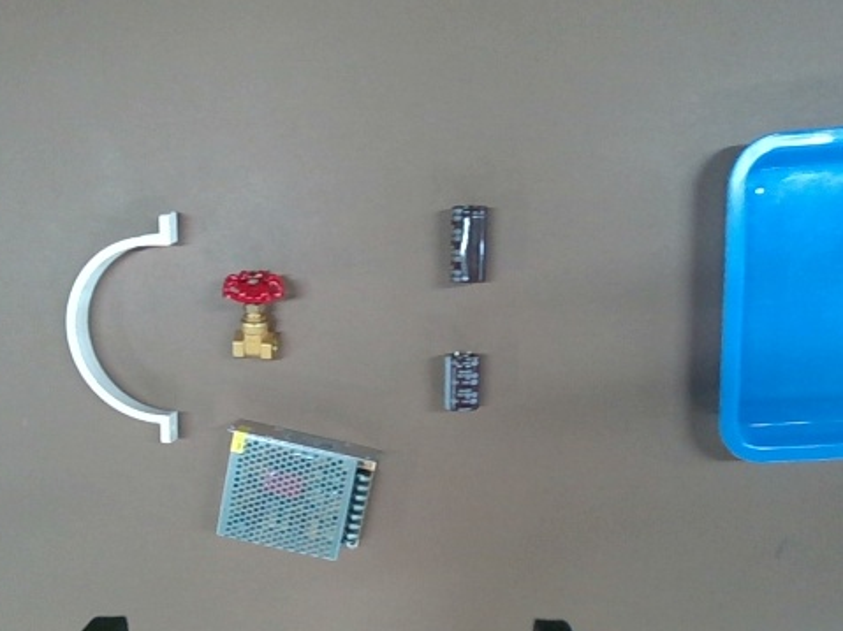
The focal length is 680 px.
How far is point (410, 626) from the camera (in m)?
0.658
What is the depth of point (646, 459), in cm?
60.9
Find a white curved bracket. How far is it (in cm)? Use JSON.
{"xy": [88, 364], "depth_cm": 60.3}
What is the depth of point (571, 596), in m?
0.642
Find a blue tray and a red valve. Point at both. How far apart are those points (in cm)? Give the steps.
Blue tray: pixel (828, 273), depth ≈ 56.4 cm
Red valve: pixel (249, 287), depth ≈ 56.3 cm
Difference in the image plane ≈ 48.2 cm
Depth difference = 56.4 - 56.3 = 0.1 cm
Distance = √(difference in the image plane² + depth difference²) = √(48.2² + 0.1²) = 48.2 cm
